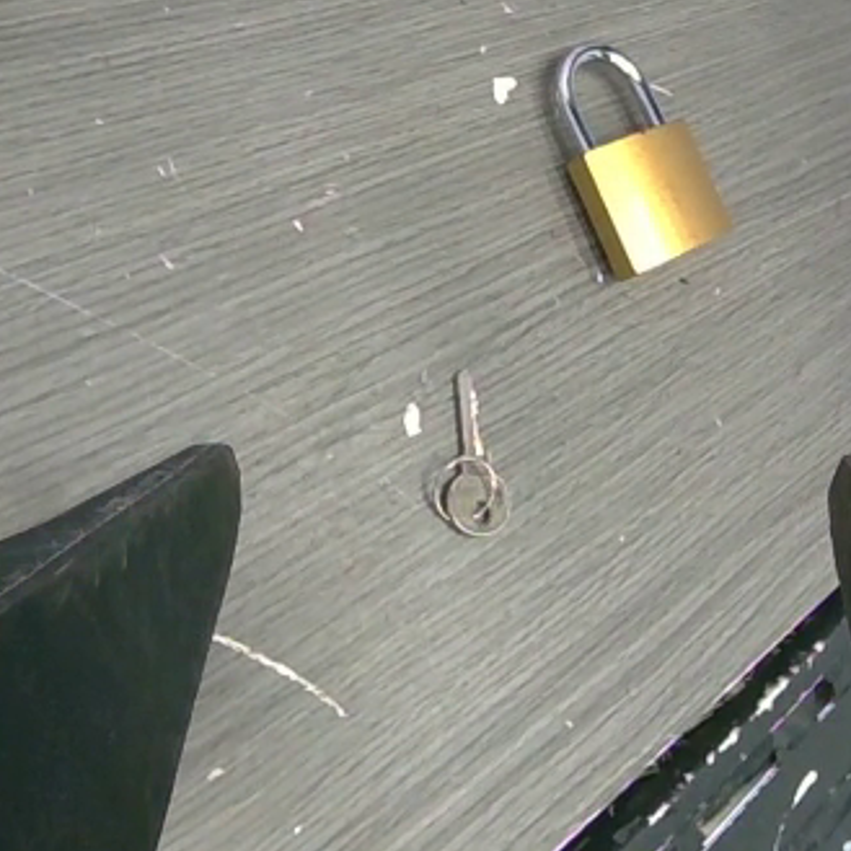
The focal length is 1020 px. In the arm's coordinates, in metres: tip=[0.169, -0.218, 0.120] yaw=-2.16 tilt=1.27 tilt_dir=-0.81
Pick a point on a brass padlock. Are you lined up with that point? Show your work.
Brass padlock: at (645, 190)
Spot straight below the gripper: (269, 548)
Offset right in the picture ≈ 0.097 m
Offset up in the picture ≈ 0.112 m
Picture right, in the arm's axes = (cos(yaw), sin(yaw)) = (cos(-2.16), sin(-2.16)) = (-0.556, -0.831)
Picture up, in the arm's axes = (-sin(yaw), cos(yaw)) = (0.831, -0.556)
Move = offset right × picture right + offset up × picture up = 0.097 × (-0.556, -0.831) + 0.112 × (0.831, -0.556) = (0.039, -0.143) m
Goal = tip + move = (0.169, -0.218) + (0.039, -0.143) = (0.208, -0.361) m
Length of the move = √(0.039² + (-0.143)²) = 0.148 m
Lined up (within 0.02 m)? 0.148 ≥ 0.02, so no
